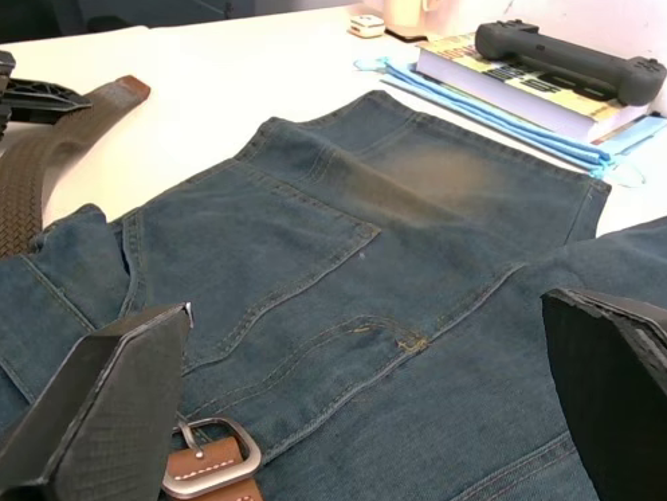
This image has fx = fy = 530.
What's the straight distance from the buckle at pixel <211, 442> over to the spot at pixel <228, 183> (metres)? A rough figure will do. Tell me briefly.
Approximately 0.23 meters.
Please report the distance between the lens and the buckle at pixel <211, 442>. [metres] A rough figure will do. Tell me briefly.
0.23 meters, roughly.
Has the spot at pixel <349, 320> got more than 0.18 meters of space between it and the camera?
Yes.
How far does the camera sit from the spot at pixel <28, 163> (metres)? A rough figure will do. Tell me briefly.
0.39 meters or so.
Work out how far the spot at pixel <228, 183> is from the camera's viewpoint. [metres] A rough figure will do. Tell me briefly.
0.42 meters or so.
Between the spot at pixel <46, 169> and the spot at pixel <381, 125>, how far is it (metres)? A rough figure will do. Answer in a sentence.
I'd say 0.30 meters.
